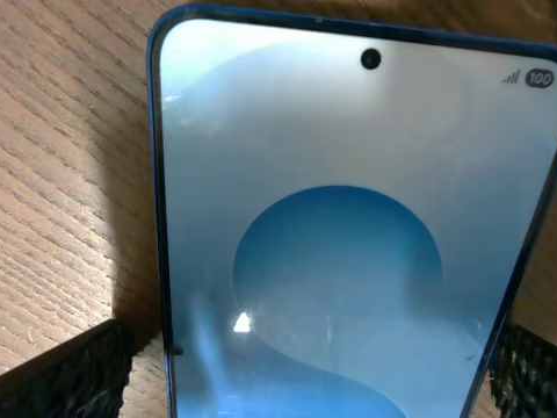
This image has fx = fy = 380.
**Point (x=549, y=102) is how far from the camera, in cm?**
About 6.5 cm.

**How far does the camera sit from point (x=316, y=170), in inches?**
About 2.9 in.

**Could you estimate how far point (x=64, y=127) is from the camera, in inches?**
About 3.2 in.

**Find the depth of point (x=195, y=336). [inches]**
About 3.7 in.

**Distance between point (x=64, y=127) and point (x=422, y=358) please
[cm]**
About 9.5 cm.

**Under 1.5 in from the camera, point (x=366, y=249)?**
No.

